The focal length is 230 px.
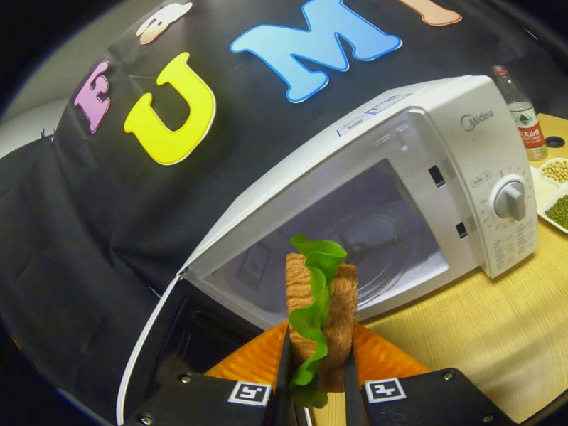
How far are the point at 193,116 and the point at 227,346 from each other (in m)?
0.53

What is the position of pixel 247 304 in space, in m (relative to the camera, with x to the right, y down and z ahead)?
(-0.046, 0.123, 0.251)

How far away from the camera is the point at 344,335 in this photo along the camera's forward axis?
97mm

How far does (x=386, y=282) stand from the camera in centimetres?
25.0

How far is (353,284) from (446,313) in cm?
18.6

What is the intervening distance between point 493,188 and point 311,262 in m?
0.16

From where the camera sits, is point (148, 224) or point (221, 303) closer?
point (221, 303)

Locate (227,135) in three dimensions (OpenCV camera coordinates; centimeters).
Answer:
(-13.3, -20.2, 49.1)

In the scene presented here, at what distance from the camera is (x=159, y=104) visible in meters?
0.48

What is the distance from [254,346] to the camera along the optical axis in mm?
98

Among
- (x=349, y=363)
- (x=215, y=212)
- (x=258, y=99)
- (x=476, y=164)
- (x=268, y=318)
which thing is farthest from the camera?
(x=215, y=212)

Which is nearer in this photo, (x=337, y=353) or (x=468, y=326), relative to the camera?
(x=337, y=353)

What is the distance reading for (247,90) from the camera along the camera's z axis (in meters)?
0.44

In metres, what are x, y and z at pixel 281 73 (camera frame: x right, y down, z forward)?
(-0.016, -0.340, 0.408)

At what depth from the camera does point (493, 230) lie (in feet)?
0.47

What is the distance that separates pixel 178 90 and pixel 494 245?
2.250 ft

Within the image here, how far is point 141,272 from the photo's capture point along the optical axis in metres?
0.74

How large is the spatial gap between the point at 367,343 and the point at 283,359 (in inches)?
1.78

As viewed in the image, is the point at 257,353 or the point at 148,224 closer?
the point at 257,353

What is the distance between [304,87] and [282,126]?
10.9 cm

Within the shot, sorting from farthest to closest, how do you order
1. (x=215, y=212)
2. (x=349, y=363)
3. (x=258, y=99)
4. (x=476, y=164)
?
(x=215, y=212) > (x=258, y=99) > (x=476, y=164) > (x=349, y=363)

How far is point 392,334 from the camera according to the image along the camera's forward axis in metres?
0.22

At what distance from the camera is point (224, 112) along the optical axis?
0.47 m
